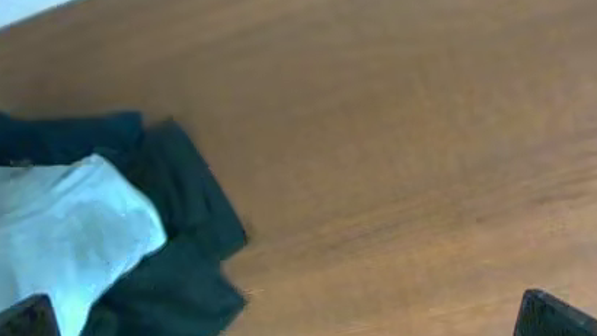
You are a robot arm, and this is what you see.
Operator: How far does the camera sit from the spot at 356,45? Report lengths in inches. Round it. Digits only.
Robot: 19
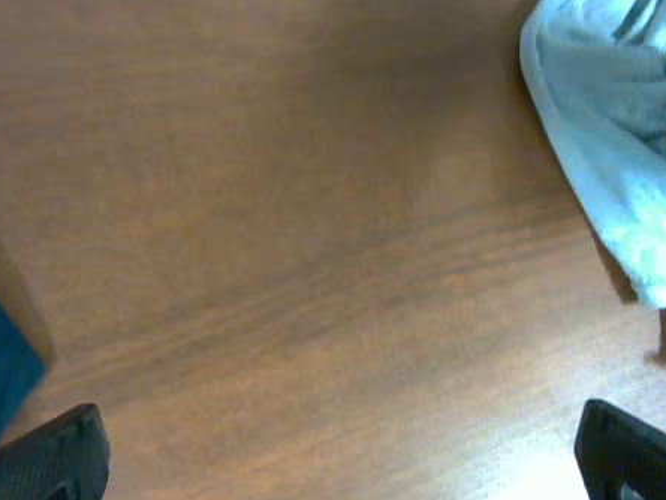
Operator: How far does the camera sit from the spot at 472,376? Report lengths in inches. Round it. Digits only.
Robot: 12
